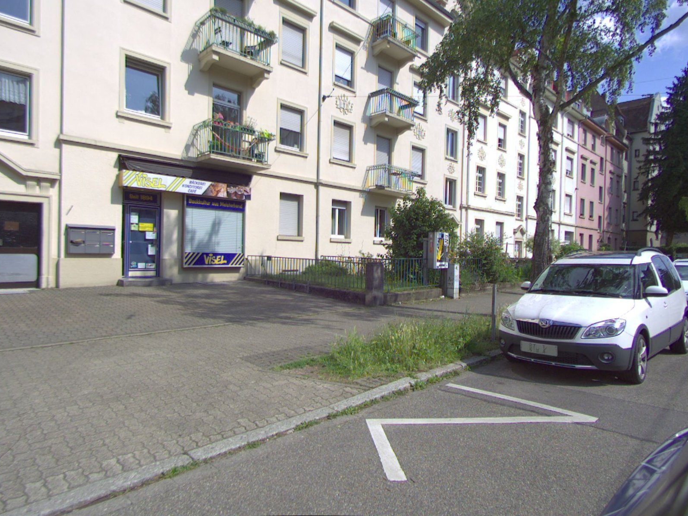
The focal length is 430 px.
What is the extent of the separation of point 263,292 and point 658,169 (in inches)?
2412

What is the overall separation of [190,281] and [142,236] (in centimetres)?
198

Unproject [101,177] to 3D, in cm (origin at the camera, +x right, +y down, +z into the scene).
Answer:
(-679, -216, 1144)

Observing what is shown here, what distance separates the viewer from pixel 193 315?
8284 millimetres

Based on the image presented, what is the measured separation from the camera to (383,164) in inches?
751

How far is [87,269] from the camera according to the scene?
11216 millimetres

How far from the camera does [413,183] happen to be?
22035 millimetres

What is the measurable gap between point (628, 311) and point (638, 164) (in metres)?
59.6

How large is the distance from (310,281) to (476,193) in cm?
1742

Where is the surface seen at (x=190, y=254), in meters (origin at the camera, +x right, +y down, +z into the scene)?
(-4.86, -0.11, 13.20)

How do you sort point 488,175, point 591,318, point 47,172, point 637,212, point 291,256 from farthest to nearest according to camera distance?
1. point 637,212
2. point 488,175
3. point 291,256
4. point 47,172
5. point 591,318

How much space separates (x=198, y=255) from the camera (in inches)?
528

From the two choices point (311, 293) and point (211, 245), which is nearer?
point (311, 293)

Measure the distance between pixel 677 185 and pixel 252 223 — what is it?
4955 centimetres

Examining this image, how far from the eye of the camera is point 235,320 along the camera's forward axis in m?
8.12

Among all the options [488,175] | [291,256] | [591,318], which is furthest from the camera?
[488,175]

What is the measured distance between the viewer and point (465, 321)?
8.45 metres

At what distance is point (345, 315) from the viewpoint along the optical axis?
930cm

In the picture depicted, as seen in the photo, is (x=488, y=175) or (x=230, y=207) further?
(x=488, y=175)

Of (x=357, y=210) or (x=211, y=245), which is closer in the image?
(x=211, y=245)

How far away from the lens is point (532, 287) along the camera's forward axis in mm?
6821

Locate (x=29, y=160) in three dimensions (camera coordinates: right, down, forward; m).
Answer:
(-8.00, -2.39, 10.27)

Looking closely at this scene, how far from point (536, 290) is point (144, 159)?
10774mm
